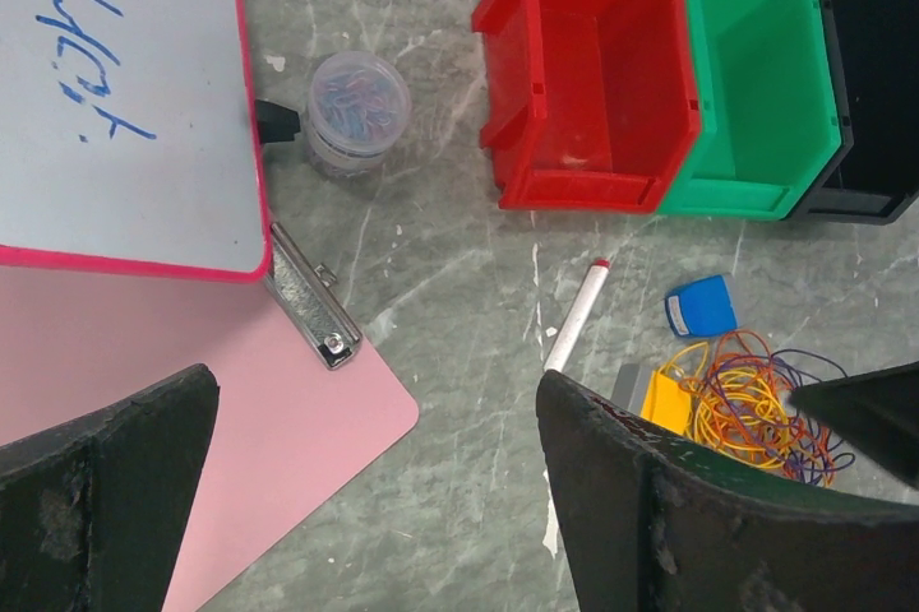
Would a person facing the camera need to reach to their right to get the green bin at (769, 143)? no
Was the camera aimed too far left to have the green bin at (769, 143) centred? yes
